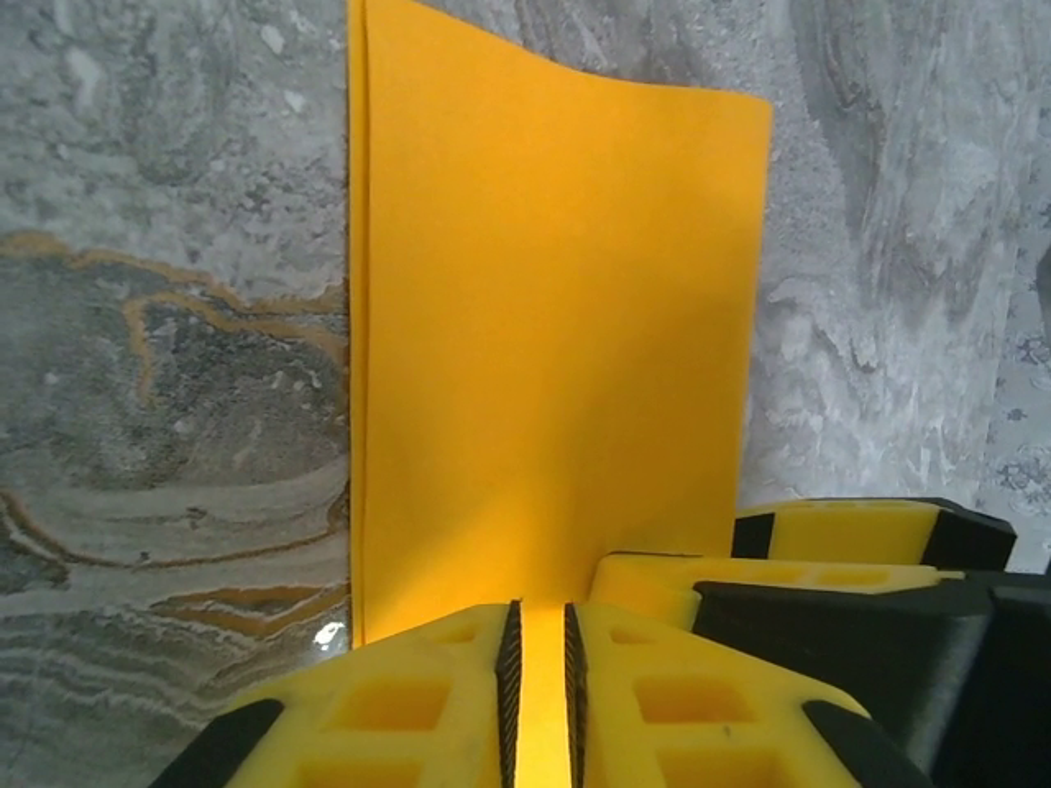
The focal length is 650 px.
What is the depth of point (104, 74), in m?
0.064
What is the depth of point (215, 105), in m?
0.072
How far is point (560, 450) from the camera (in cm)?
12.4
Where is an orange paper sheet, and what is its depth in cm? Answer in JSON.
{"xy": [555, 220], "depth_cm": 11.4}
